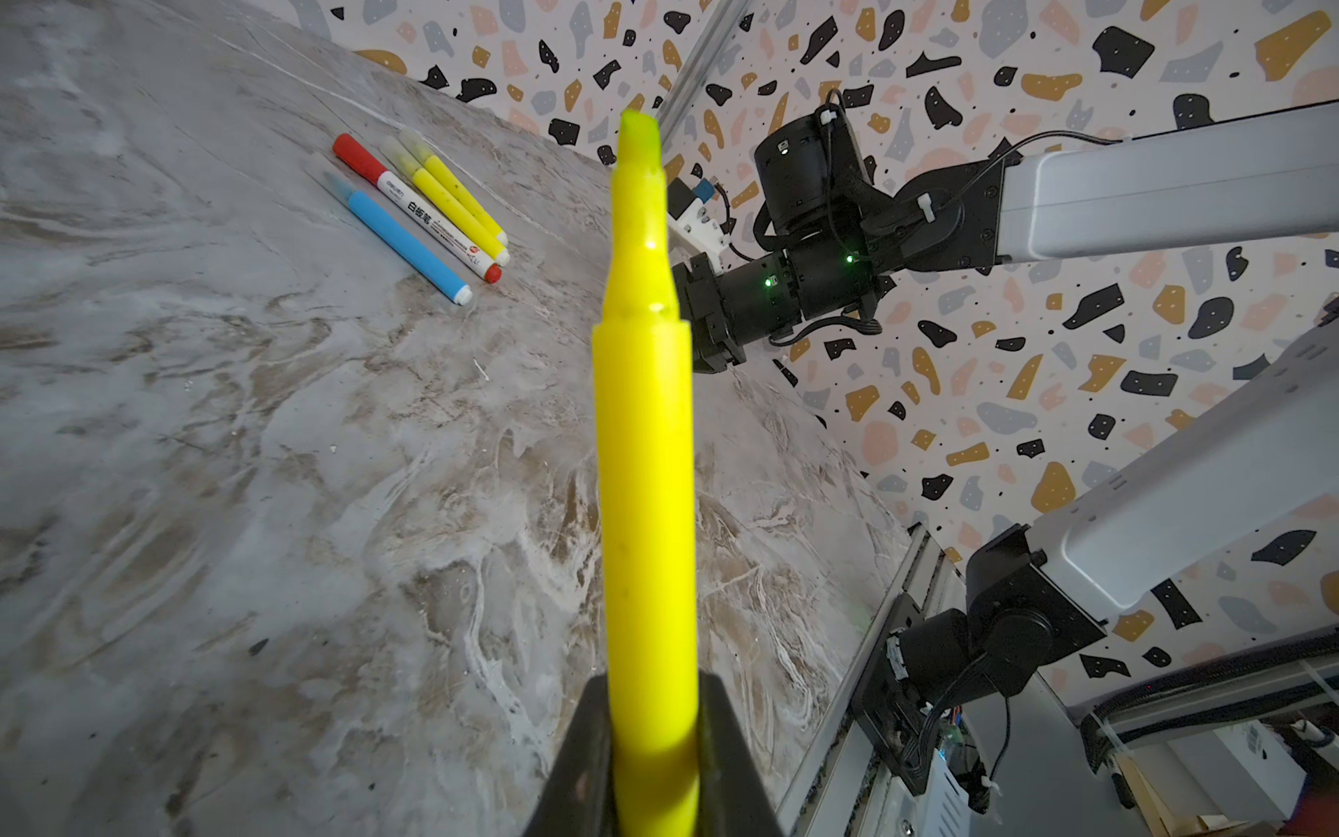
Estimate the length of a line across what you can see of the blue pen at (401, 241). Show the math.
Real size ≈ 14.9 cm
Edges: (309, 159), (469, 301)
Size in the image = √((469 - 309)² + (301 - 159)²) = 214 px
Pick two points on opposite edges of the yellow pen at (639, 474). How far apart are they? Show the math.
Real size ≈ 1.3 cm
Edges: (599, 476), (693, 472)
Size in the image = √((693 - 599)² + (476 - 472)²) = 94 px
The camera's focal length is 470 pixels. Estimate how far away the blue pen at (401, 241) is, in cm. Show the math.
Distance = focal length × real size / size in the image = 470 × 14.9 / 214 = 32.7 cm
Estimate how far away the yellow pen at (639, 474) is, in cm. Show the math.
Distance = focal length × real size / size in the image = 470 × 1.3 / 94 = 6.5 cm
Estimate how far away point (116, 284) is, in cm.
21.3
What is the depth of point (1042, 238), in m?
0.280
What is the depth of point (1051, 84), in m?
0.546
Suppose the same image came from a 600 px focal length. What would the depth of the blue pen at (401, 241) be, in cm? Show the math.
Distance = focal length × real size / size in the image = 600 × 14.9 / 214 = 41.8 cm
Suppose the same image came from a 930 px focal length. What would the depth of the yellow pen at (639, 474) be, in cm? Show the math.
Distance = focal length × real size / size in the image = 930 × 1.3 / 94 = 12.9 cm
